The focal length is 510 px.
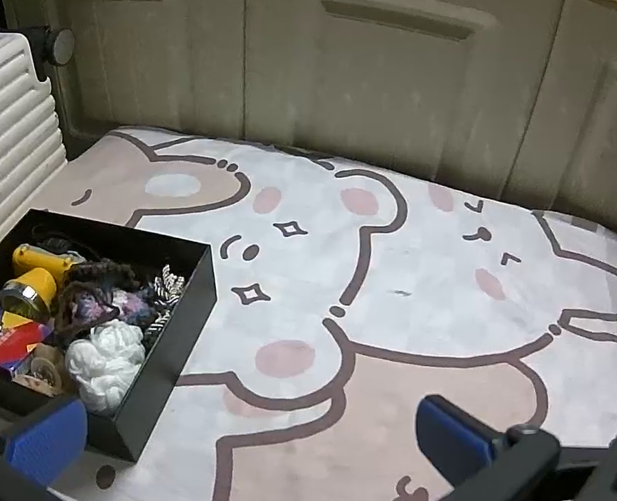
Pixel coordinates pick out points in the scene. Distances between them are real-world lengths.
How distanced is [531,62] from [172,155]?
0.449 meters

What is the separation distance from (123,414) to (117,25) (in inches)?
20.17

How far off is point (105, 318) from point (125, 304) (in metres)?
0.030

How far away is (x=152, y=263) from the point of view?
17.84 inches

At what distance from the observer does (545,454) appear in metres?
0.079

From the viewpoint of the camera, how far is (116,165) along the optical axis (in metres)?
0.614

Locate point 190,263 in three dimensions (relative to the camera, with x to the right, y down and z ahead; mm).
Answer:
(-102, 11, 438)

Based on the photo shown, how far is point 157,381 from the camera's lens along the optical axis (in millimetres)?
360

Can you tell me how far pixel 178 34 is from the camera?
594 millimetres

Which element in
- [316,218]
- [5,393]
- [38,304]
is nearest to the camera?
[5,393]

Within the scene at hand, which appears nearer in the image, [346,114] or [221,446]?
[221,446]

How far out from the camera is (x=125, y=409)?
31.5cm

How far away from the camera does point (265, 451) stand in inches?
14.37

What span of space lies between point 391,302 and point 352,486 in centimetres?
18.9

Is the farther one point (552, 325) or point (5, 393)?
point (552, 325)

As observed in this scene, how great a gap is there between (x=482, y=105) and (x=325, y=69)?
0.621 ft

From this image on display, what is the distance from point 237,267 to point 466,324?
0.229m

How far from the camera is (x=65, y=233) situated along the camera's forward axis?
45.4 cm

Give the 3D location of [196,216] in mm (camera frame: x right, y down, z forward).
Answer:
(-122, -38, 554)

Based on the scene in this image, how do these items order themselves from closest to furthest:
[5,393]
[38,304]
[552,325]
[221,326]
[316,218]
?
[5,393] < [38,304] < [221,326] < [552,325] < [316,218]

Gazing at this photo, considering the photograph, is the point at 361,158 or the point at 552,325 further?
the point at 361,158

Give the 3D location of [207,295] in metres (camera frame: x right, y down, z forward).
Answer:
(-0.087, 0.039, 0.438)

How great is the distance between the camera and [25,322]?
0.379 metres
